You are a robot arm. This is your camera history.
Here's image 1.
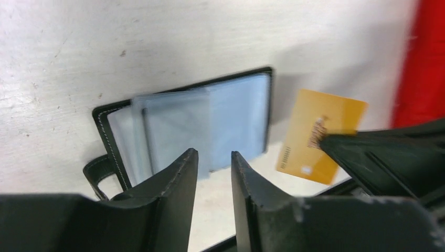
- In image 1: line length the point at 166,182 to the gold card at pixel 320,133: 15 cm
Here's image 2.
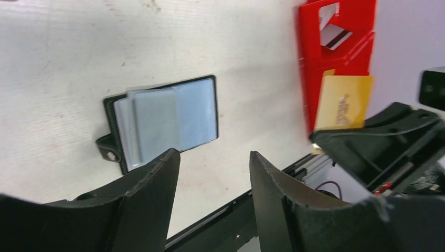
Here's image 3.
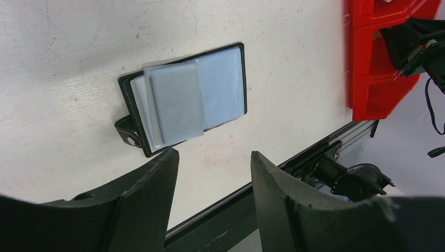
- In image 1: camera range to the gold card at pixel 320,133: 19 cm
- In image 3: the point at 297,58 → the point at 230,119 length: 16 cm
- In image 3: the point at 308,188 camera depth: 8 cm
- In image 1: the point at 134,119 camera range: 17 cm
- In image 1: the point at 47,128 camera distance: 15 cm
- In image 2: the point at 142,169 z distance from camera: 11 cm
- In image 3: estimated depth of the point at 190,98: 27 cm
